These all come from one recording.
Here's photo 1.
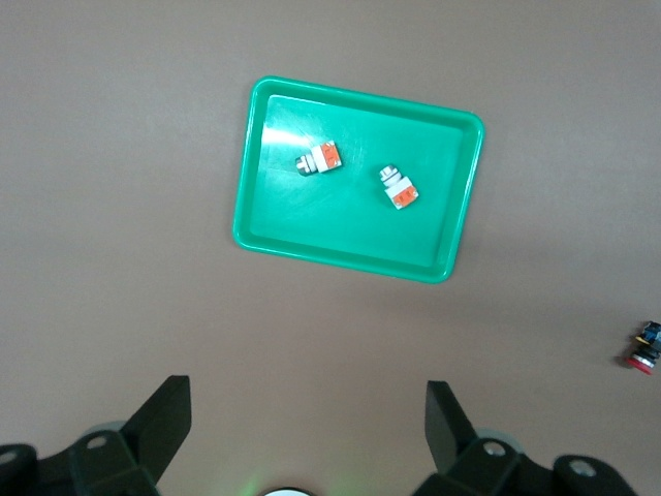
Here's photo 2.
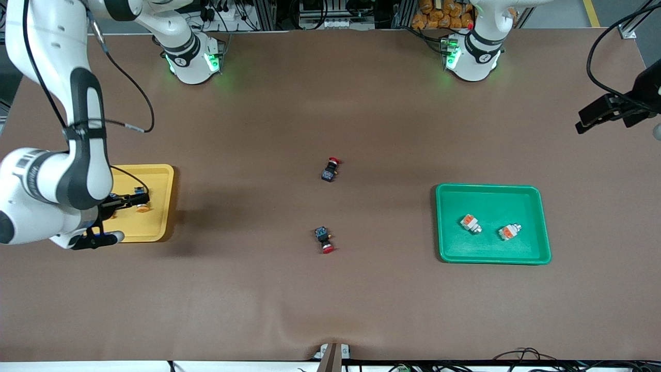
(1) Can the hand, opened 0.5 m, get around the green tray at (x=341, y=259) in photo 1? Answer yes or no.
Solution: yes
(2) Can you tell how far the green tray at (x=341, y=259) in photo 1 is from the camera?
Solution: 0.611 m
